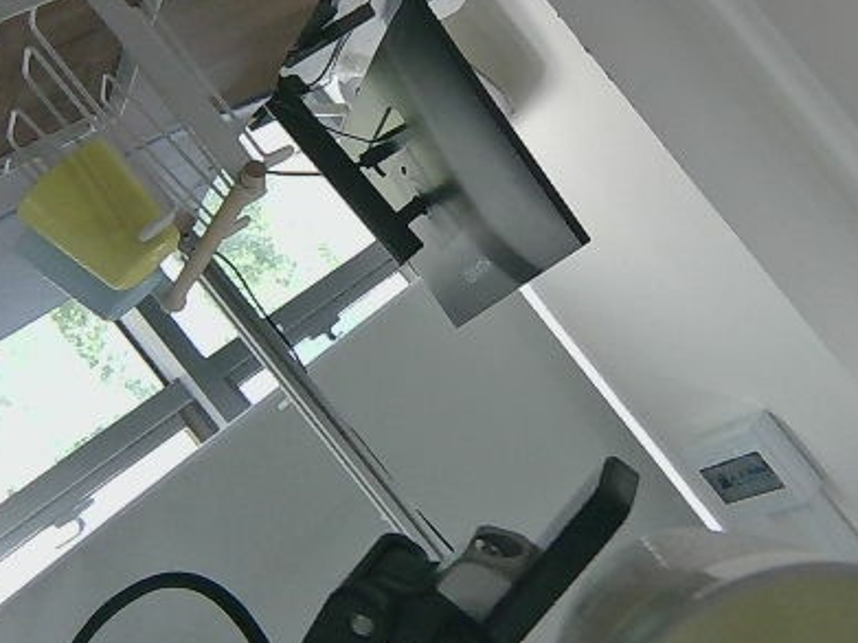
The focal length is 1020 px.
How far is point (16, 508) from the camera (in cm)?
242.4
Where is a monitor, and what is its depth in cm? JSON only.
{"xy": [457, 183], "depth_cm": 117.4}
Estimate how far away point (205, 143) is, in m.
0.63
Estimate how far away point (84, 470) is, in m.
2.51
